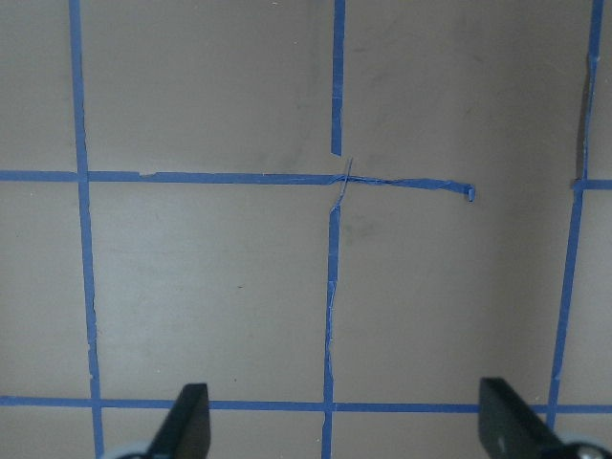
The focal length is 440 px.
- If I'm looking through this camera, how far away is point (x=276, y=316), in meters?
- Maybe 0.447 meters.
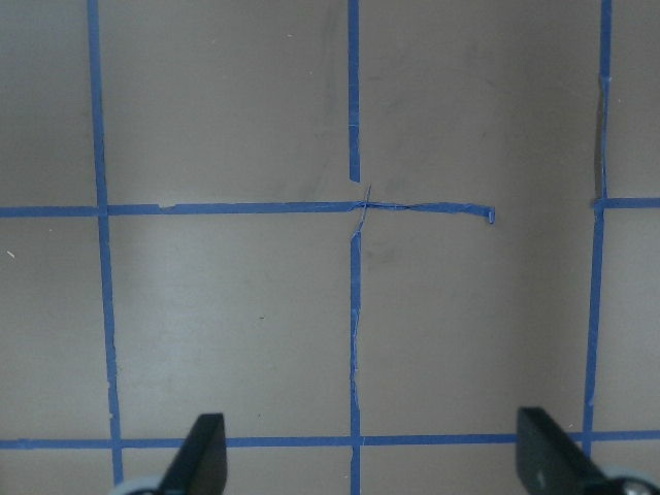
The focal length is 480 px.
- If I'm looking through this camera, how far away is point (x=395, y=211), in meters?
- Maybe 0.461 meters.
